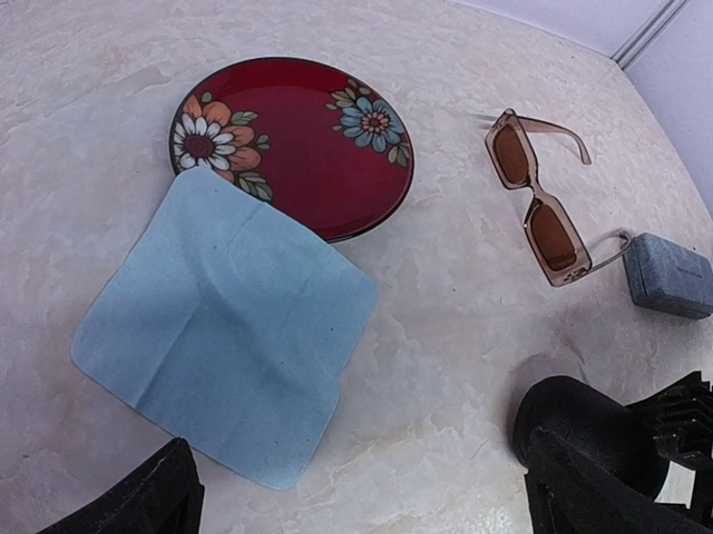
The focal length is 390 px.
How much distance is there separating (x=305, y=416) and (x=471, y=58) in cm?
39.1

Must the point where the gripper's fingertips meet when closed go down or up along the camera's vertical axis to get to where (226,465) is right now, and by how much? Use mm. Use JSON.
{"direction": "down", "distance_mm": 46}

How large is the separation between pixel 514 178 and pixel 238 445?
0.877 feet

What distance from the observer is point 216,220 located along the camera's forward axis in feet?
0.654

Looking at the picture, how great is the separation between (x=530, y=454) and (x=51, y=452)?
21.1 cm

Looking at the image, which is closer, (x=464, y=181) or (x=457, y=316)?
(x=457, y=316)

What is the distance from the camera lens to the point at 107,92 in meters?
0.231

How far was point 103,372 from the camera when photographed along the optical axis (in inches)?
6.55

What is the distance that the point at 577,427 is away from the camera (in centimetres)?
17.9

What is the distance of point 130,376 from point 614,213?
43.5 centimetres

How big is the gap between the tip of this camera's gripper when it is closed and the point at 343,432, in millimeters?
105

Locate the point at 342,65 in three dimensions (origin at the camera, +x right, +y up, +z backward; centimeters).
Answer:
(-1.3, 17.4, -30.8)

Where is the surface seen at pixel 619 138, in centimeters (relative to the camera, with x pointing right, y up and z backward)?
(35.4, 17.5, -43.1)

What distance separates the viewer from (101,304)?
17.9 cm

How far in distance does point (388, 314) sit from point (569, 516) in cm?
16.4

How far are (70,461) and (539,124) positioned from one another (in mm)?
431

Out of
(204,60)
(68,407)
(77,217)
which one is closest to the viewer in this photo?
(68,407)

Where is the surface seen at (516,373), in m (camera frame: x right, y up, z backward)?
(0.103, -0.069, -0.236)

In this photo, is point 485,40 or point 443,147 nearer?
point 443,147

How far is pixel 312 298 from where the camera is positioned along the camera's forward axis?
21.5 cm

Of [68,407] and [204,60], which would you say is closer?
[68,407]

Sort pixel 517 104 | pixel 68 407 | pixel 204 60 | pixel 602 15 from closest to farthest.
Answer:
pixel 68 407 → pixel 204 60 → pixel 517 104 → pixel 602 15

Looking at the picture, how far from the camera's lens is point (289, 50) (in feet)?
0.978

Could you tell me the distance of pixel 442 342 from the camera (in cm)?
23.0

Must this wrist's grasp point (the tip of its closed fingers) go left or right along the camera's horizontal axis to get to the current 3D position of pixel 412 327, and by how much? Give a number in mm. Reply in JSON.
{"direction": "right", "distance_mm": 31}

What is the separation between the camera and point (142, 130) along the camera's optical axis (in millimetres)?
227

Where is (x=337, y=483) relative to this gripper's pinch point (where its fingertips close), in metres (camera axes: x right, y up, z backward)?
(-0.012, -0.059, -0.086)
